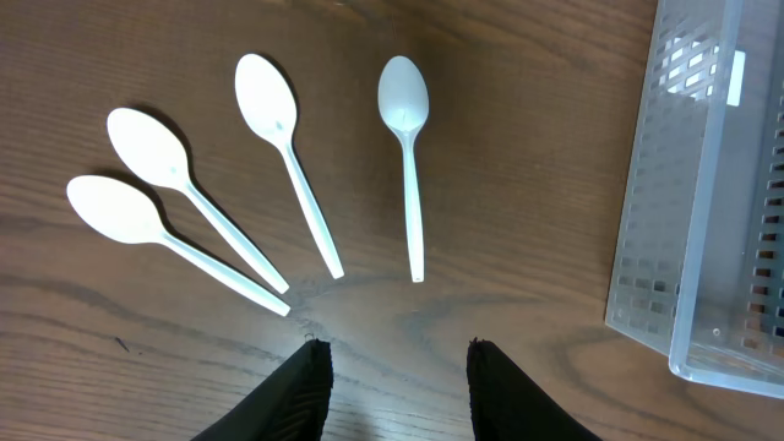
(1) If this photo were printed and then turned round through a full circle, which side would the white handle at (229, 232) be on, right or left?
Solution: left
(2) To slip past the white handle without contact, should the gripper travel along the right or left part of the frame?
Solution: right
